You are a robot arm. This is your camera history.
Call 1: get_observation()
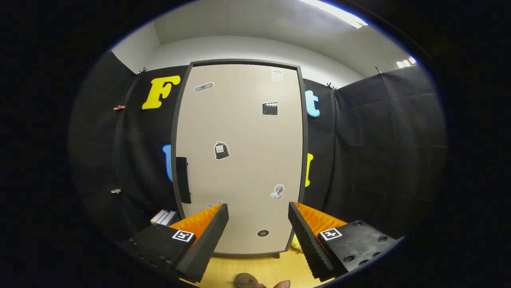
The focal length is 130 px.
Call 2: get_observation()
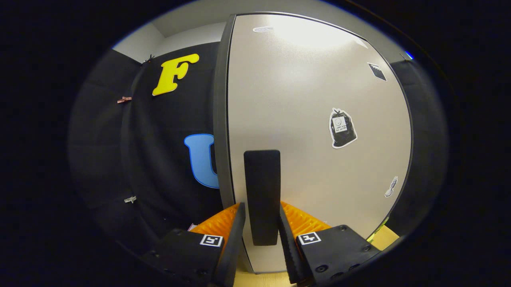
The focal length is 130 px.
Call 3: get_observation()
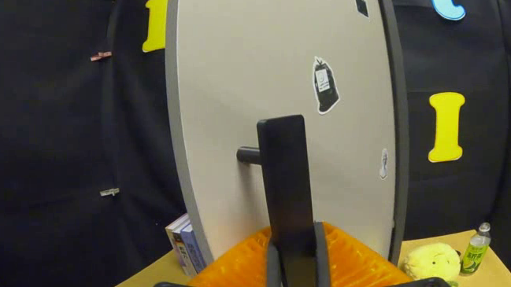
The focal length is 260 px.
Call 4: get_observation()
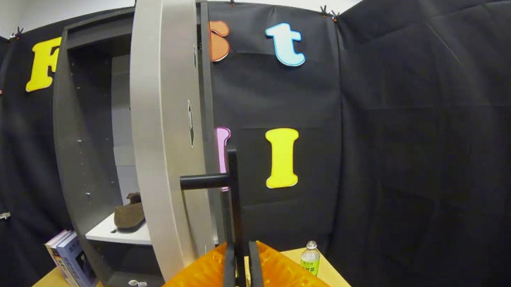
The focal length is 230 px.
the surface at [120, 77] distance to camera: 65.5 cm
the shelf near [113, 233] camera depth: 44.9 cm
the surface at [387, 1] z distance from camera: 69.0 cm
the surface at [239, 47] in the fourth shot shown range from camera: 98.6 cm
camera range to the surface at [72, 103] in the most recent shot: 42.7 cm
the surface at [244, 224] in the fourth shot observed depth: 104.4 cm
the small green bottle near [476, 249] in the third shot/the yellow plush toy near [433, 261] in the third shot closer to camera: the small green bottle
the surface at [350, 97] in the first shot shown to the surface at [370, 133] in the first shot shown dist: 36.1 cm
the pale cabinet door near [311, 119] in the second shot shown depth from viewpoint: 14.2 cm
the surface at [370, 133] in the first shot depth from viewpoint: 64.5 cm
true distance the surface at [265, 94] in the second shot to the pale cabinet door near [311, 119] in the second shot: 6.3 cm
